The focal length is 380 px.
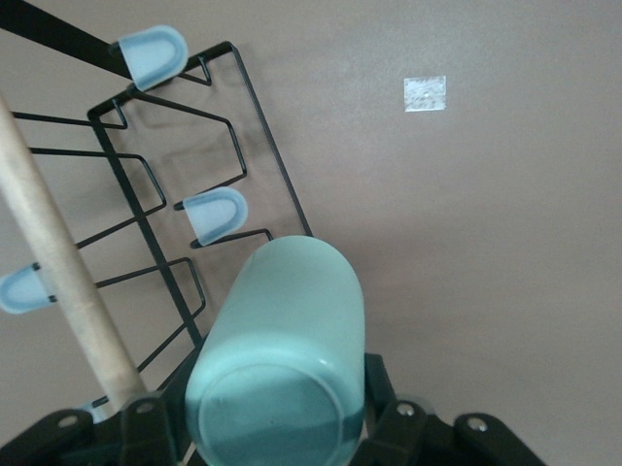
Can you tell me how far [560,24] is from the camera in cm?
25.9

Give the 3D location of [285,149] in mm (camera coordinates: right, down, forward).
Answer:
(-22, -68, 297)

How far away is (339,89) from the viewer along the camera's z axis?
0.28 metres

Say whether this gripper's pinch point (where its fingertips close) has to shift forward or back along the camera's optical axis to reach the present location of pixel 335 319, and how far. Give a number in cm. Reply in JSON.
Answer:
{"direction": "back", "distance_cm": 3.6}

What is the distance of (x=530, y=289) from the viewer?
0.30 m

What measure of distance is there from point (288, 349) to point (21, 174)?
4.57 inches

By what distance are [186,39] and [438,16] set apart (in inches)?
7.47

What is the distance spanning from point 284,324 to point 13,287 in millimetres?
141

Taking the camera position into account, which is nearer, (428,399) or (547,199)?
(547,199)

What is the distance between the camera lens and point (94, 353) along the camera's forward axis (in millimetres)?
145

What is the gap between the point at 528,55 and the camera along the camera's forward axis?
26.5 centimetres

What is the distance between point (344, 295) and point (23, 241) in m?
0.34

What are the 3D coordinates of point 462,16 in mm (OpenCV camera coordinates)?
(106, -155, 265)

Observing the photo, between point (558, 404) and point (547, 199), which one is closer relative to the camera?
point (547, 199)

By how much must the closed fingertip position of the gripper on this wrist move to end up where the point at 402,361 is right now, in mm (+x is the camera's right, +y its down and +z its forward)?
(87, 49, 155)

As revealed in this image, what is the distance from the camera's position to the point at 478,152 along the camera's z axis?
28.1cm

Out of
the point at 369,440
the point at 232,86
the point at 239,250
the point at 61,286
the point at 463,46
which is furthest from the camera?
the point at 239,250

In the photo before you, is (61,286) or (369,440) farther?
(61,286)

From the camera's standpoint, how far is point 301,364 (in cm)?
10.6

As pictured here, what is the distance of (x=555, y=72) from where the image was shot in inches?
10.43

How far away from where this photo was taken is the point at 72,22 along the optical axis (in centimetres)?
29.6

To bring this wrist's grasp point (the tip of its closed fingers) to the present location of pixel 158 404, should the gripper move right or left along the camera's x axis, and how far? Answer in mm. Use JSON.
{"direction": "left", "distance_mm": 38}

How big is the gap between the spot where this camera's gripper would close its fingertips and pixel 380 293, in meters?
0.16

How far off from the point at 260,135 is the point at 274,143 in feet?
0.04

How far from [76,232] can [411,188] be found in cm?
29.1

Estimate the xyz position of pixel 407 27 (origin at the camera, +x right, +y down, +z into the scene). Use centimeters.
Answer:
(6.8, -15.0, 27.0)

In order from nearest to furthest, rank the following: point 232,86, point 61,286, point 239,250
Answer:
point 61,286
point 232,86
point 239,250
